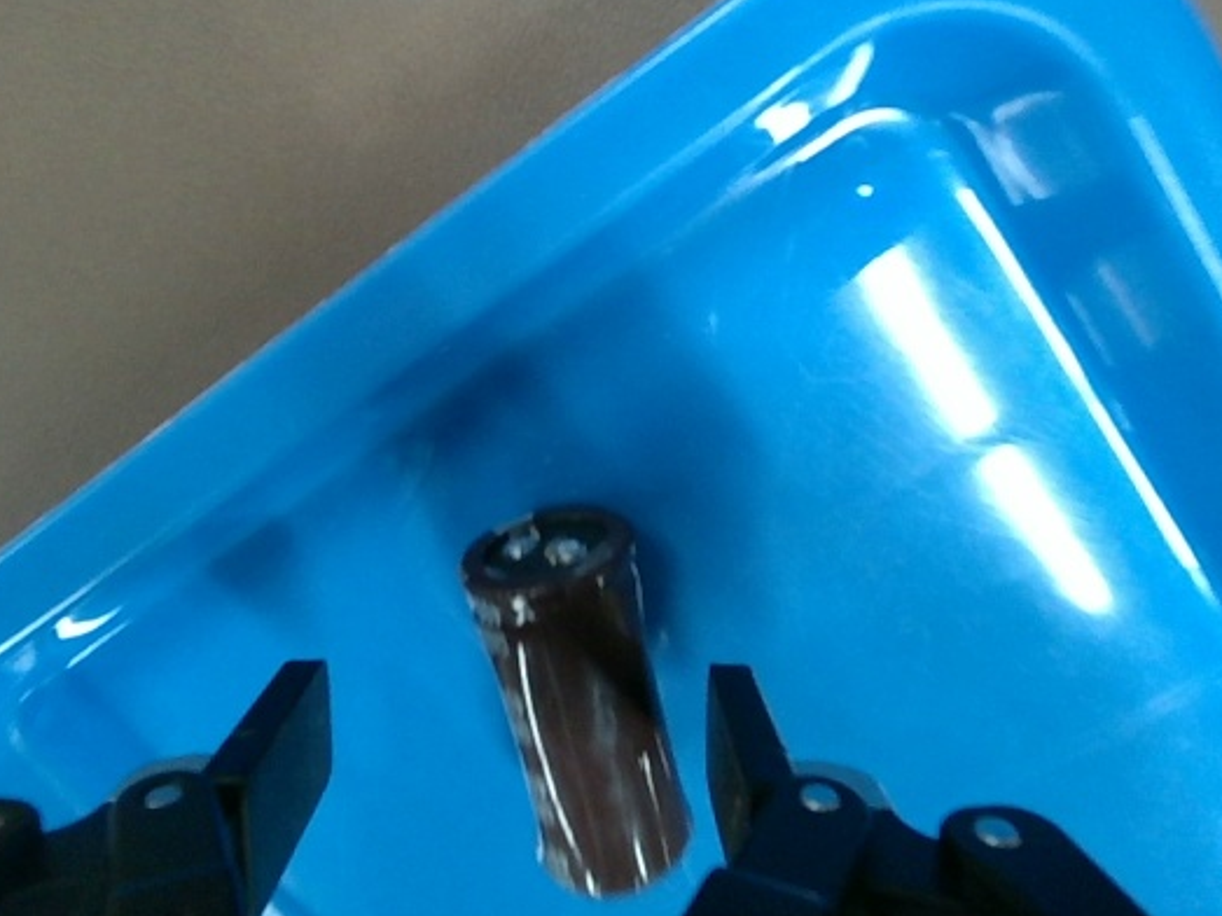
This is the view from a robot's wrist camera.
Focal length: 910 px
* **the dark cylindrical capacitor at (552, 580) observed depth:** 13.9 centimetres
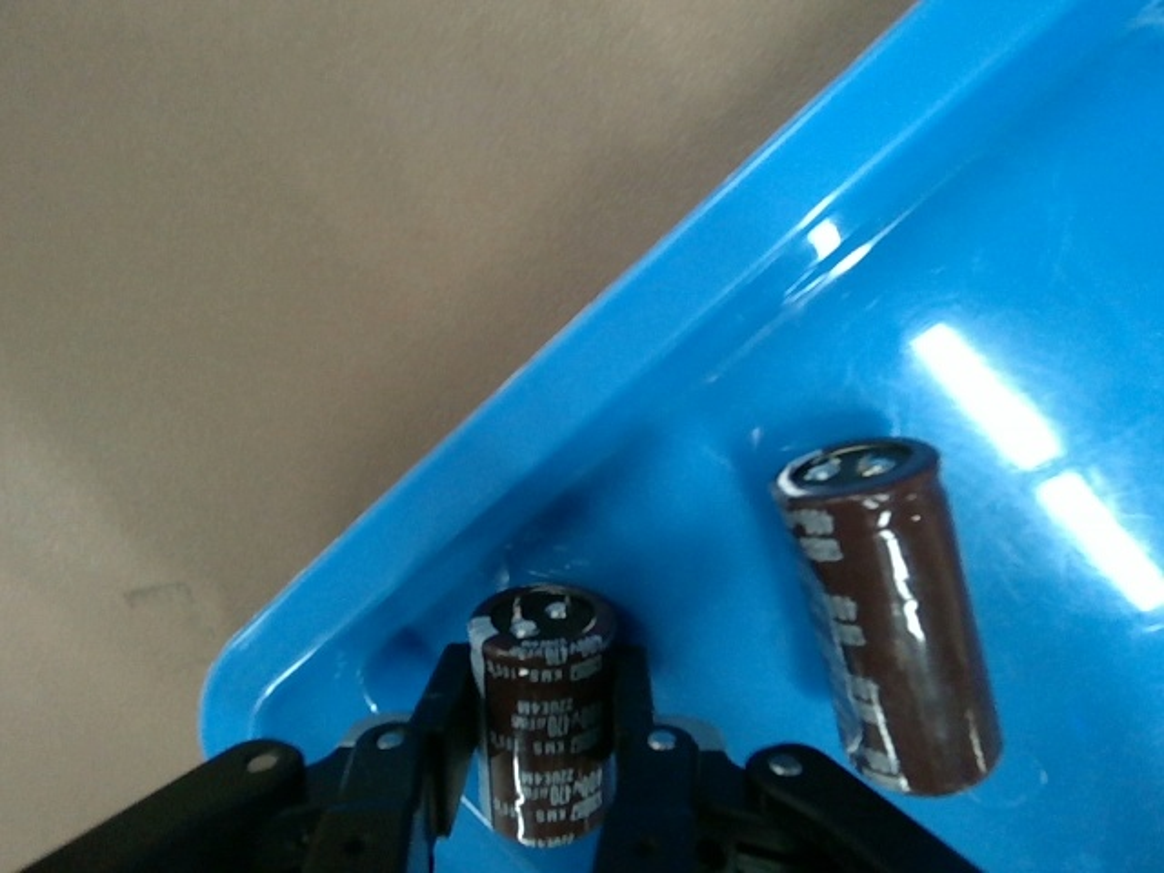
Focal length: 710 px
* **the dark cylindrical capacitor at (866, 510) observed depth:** 11.4 centimetres
